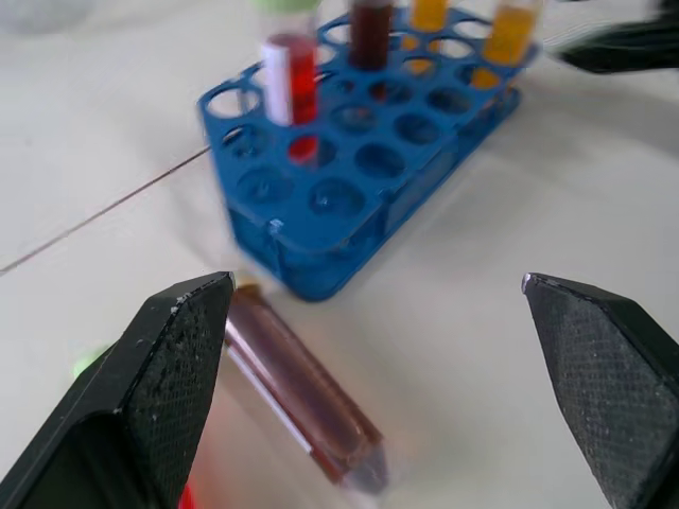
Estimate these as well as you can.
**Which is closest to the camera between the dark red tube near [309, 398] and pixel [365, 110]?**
The dark red tube near [309, 398].

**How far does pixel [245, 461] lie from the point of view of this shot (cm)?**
18.3cm.

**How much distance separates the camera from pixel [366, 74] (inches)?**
10.6in.

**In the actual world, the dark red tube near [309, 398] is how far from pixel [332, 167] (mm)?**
117mm.

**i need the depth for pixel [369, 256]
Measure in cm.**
24.2cm.

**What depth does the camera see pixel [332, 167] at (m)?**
0.222m.

